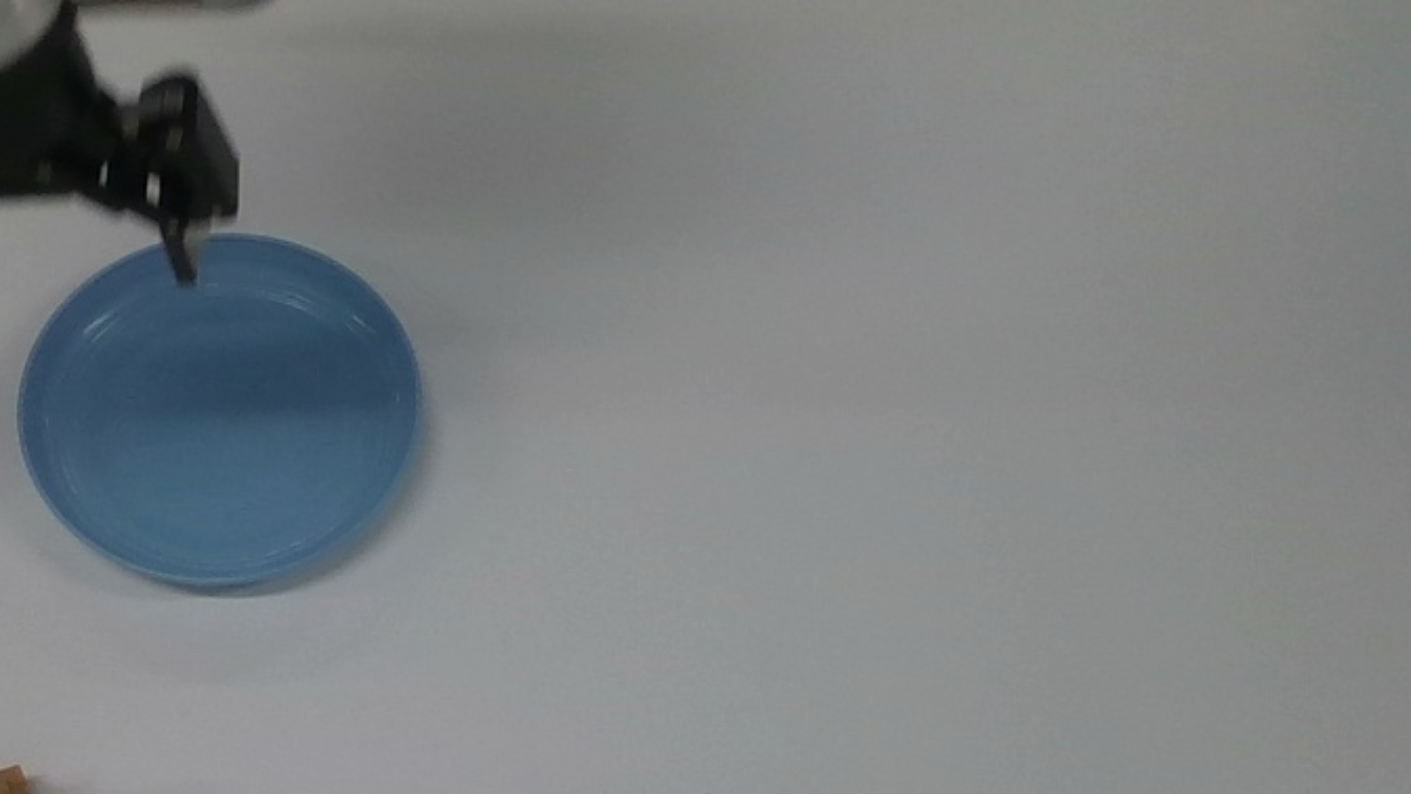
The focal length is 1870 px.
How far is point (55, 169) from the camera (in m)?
0.673
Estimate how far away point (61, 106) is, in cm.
63.9
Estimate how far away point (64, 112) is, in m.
0.640
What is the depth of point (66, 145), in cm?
67.3
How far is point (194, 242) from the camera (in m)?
0.739
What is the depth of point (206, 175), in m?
0.691
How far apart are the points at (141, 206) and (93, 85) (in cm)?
6.1
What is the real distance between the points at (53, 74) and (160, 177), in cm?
10.0
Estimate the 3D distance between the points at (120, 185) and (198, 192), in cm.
2.9
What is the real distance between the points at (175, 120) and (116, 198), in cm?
4.6
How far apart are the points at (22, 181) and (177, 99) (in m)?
0.071
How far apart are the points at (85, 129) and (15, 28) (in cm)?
8.0
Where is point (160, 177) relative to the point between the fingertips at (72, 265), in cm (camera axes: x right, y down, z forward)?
4.3, -2.7, -4.1
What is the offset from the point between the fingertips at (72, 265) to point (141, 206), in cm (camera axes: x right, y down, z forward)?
3.8, -1.3, -5.6
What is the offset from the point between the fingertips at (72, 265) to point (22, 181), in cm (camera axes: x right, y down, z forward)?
-0.4, -2.0, -7.0
